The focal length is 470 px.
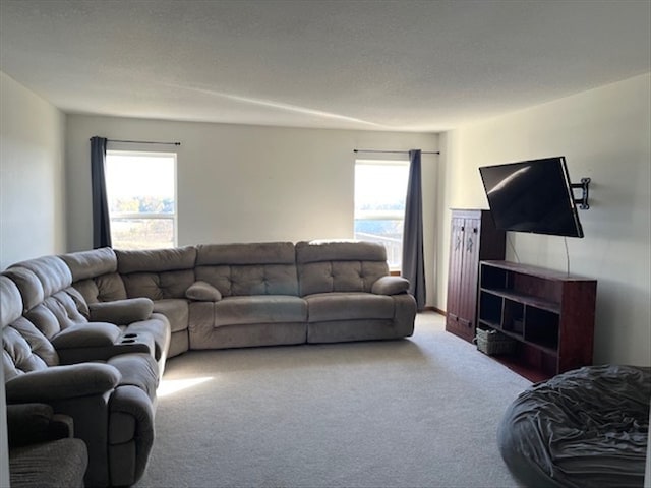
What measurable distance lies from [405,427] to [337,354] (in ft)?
5.00

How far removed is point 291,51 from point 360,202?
3.50 meters

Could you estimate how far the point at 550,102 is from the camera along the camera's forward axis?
4.20 m

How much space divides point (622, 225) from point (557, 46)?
1.56 m

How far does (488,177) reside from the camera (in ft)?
14.2

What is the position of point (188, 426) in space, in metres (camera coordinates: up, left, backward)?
(-1.16, 0.87, -2.99)

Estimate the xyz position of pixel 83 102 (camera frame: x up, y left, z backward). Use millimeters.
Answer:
(1370, 2333, -4539)

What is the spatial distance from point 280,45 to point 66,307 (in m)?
2.38

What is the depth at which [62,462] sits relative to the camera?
5.87 ft

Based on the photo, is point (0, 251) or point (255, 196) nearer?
point (0, 251)

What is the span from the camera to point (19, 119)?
385 centimetres

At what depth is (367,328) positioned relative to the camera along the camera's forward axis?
4809 millimetres

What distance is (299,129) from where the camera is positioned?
5.93 meters

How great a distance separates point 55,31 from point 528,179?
3.43 meters

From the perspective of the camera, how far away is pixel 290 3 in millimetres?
2193

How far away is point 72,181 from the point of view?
17.4ft

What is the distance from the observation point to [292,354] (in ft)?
14.6

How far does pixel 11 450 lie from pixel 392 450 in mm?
1871

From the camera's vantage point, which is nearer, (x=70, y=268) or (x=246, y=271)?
(x=70, y=268)

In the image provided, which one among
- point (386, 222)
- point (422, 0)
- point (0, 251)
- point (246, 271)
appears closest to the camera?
point (422, 0)

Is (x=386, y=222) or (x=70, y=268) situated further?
(x=386, y=222)

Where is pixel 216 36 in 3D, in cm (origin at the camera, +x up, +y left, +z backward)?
(117, 62, -265)

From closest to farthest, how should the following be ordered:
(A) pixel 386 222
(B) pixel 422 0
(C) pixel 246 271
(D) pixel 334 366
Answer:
(B) pixel 422 0 → (D) pixel 334 366 → (C) pixel 246 271 → (A) pixel 386 222
